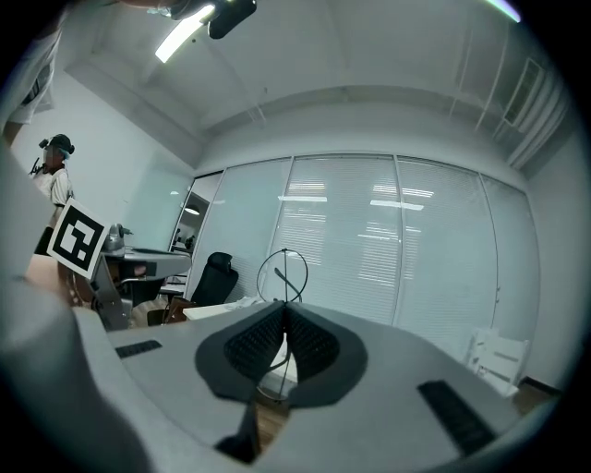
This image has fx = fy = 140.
Question: What's the camera depth reading for the spot at [356, 237]?
Answer: 42.6 inches

Question: Of the spot at [266, 285] and the spot at [396, 283], is the latter farther from the camera? Answer yes or no.
Answer: no

Question: What's the distance to the spot at [338, 260] from the camera position?
Answer: 42.6 inches

Question: For this image, determine the depth of the spot at [219, 194].
Answer: 71.9 inches

Question: depth check: the spot at [313, 135] vs the spot at [343, 236], which is farther
Answer: the spot at [313, 135]

